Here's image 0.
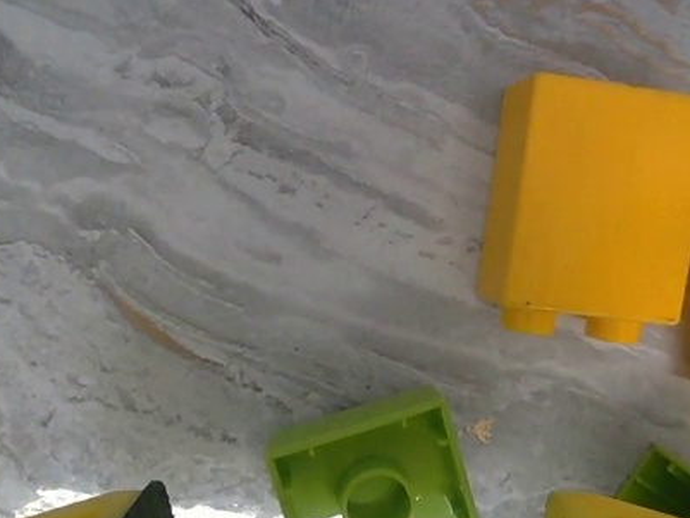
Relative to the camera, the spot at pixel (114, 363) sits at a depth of 12 centimeters.
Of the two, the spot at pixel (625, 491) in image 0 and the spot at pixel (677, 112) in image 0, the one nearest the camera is the spot at pixel (677, 112) in image 0.
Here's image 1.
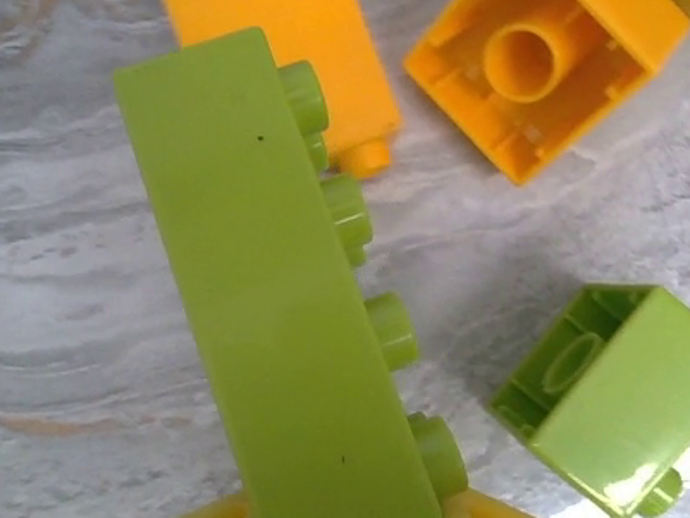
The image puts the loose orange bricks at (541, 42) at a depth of 12 centimeters.
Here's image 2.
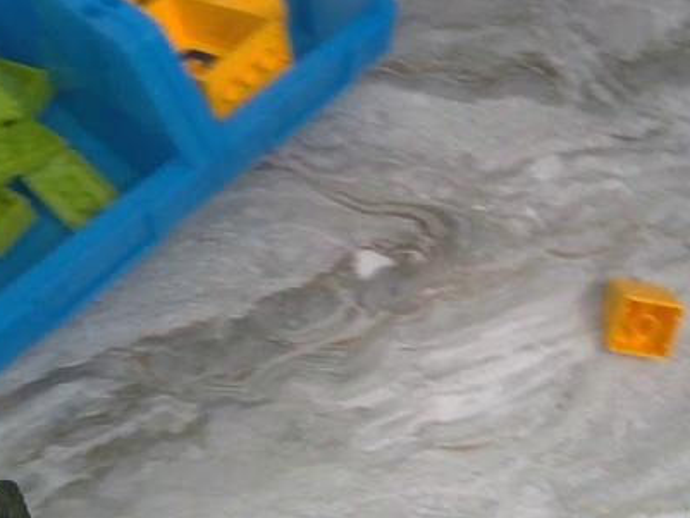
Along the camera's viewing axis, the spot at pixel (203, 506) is 31 centimeters out.
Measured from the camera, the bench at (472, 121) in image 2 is 44 centimeters away.
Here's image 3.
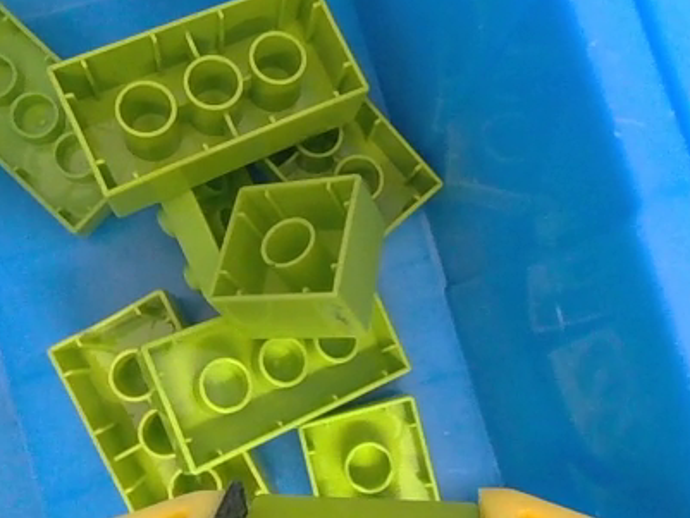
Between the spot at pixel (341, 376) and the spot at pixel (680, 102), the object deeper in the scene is the spot at pixel (341, 376).
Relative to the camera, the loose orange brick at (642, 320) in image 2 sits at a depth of 36 centimeters.
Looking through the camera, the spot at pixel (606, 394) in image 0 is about 13 centimeters away.
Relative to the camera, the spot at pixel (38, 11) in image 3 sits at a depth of 19 centimeters.
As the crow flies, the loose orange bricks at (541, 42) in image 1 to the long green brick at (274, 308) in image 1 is 8 centimeters.
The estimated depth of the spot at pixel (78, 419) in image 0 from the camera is 12 centimeters.
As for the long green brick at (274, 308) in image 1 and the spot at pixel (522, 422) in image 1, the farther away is the spot at pixel (522, 422) in image 1.
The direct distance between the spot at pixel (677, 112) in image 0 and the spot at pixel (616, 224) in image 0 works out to 2 centimeters.
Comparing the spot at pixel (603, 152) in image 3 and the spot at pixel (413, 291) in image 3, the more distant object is the spot at pixel (413, 291) in image 3.
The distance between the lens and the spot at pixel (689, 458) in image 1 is 13 centimeters.
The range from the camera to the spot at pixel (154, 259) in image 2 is 38 centimeters.
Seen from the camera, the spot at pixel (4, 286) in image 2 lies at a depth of 36 centimeters.
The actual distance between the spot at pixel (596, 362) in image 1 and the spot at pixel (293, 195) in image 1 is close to 5 centimeters.
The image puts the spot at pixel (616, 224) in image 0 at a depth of 11 centimeters.
